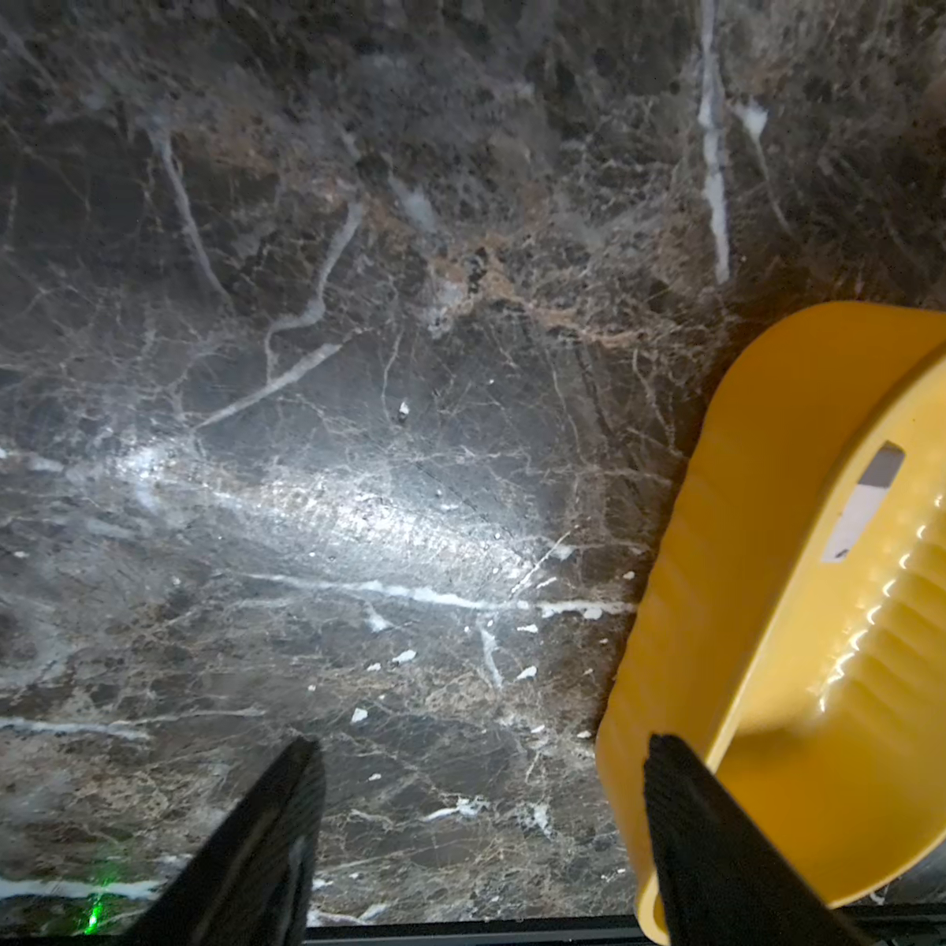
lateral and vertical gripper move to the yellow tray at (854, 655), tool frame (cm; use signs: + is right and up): [18.8, -11.2]
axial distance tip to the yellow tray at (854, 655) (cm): 13.3
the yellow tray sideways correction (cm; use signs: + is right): 18.8
